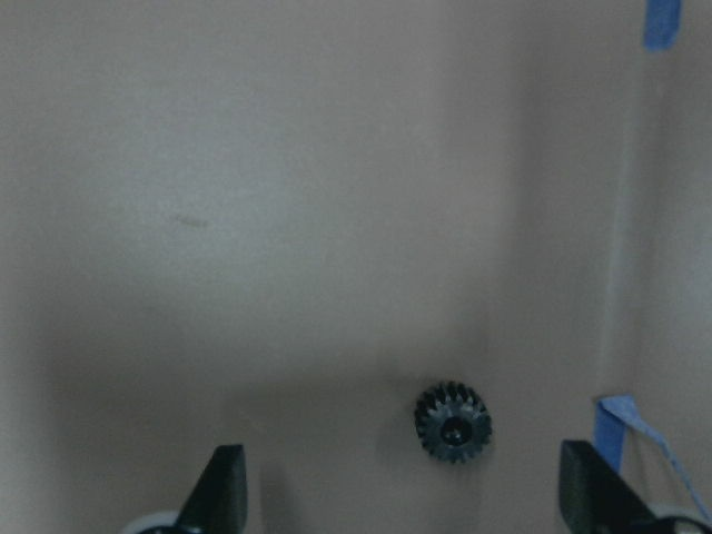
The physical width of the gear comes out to 0.022 m.
